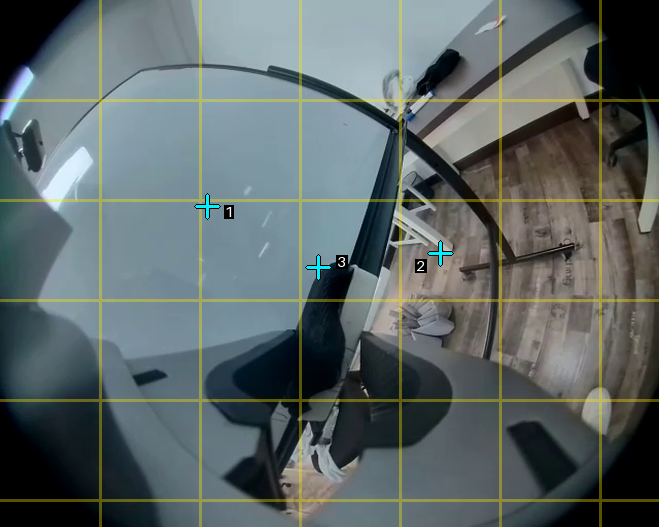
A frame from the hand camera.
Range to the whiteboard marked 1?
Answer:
13.6 centimetres
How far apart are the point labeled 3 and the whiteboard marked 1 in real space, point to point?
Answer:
13.8 centimetres
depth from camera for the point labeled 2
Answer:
98.3 centimetres
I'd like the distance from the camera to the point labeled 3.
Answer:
16.0 centimetres
